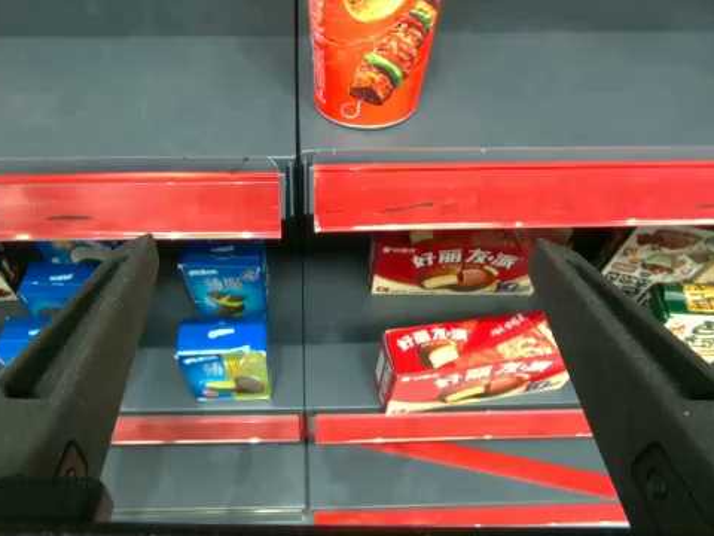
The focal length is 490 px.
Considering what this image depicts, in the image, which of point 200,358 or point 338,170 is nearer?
point 338,170

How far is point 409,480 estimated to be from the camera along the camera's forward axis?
2.831 feet

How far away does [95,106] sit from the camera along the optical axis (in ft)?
0.991

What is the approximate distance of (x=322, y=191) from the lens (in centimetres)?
29.6

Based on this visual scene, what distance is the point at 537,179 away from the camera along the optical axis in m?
0.318

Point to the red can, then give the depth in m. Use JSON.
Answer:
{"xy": [371, 60], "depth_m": 0.272}

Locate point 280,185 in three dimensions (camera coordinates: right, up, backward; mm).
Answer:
(-47, 49, -289)

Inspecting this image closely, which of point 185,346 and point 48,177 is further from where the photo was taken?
point 185,346

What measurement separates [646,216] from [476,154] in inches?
4.84

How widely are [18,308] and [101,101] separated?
1.426ft

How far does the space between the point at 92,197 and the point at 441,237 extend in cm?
43.7

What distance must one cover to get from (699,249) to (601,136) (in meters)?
0.409

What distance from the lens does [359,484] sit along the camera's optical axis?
860 mm

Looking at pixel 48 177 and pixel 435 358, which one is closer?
pixel 48 177

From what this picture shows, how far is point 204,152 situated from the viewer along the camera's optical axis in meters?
0.284

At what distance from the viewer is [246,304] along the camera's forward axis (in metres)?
0.599

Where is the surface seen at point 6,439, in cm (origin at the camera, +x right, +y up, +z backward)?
(-4.9, -2.4, -6.4)

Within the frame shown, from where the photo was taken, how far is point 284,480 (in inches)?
32.48
